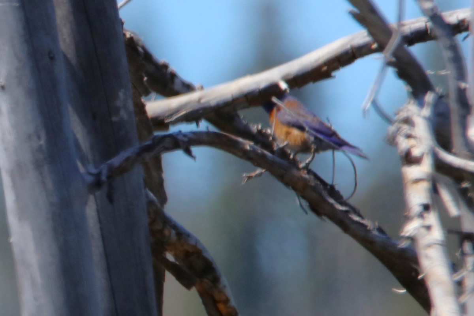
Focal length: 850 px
Relative to the camera, point <103, 261> sits at a depth of 66 cm.
The scene depth at the bluebird is 101 cm.
From the bluebird at <303, 128> to point <137, 183> it is 37 cm.
Of the two, point <219, 104> and point <137, 183>, the one nearest the camera is point <137, 183>.
The range from the camera to point <83, 264> is 60 cm.
